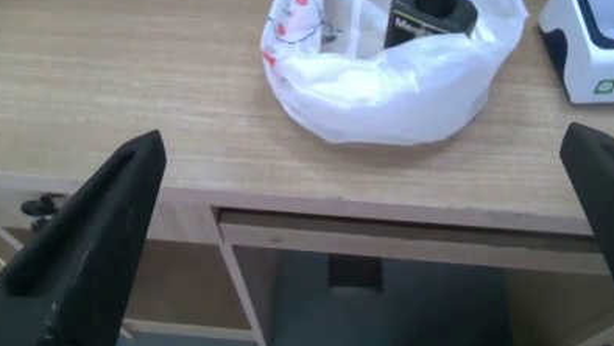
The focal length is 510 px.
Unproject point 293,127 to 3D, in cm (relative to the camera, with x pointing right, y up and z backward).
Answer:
(-1.1, 3.9, -44.4)

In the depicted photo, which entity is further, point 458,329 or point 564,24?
point 458,329

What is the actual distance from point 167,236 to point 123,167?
44.2 cm

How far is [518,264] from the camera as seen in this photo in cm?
53.0

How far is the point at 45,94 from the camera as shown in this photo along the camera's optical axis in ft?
1.51

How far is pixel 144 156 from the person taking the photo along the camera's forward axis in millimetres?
115

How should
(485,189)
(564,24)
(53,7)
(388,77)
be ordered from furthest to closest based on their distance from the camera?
(53,7), (564,24), (485,189), (388,77)

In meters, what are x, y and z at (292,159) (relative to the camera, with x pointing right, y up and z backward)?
(-0.012, 0.011, -0.426)

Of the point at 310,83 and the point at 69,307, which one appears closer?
the point at 69,307

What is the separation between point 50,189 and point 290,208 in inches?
7.90

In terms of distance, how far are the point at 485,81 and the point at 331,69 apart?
0.392 feet

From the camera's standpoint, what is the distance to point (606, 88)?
0.44 metres

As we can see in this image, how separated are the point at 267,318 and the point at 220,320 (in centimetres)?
8.6

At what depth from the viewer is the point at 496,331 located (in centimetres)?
103.1

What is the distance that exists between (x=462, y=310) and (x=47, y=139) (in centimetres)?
88.0

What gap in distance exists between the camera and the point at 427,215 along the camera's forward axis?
41.1 centimetres

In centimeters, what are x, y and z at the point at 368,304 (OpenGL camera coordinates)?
(12.8, -27.3, -106.2)

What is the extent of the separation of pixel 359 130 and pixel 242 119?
0.11 metres

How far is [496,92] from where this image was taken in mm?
469

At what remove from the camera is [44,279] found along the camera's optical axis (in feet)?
0.28

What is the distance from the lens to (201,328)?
0.94 meters

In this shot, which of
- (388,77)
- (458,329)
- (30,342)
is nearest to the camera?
(30,342)

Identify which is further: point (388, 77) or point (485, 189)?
point (485, 189)
